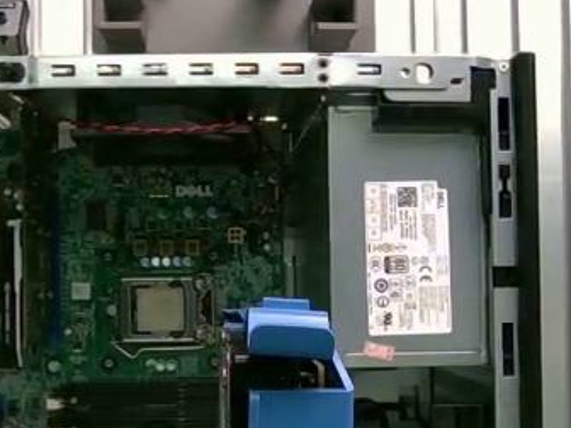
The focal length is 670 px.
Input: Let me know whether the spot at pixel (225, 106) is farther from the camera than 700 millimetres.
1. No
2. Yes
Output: 1
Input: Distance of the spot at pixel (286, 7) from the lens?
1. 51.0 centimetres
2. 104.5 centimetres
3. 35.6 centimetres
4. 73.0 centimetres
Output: 1
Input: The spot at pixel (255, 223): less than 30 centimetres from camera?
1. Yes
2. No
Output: 2
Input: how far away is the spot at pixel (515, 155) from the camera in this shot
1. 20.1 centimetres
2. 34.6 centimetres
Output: 2
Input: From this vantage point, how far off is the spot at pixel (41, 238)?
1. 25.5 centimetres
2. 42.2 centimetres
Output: 2
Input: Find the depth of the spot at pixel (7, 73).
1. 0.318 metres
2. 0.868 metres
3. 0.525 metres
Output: 1
